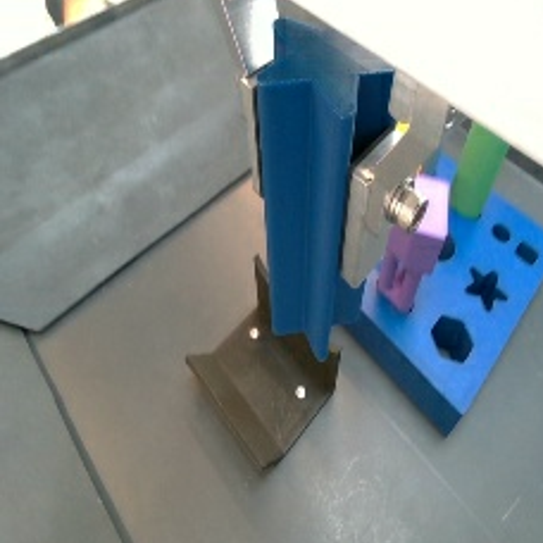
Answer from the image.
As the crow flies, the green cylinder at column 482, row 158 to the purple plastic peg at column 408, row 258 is 15.3 centimetres.
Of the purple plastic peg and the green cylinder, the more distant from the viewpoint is the green cylinder.
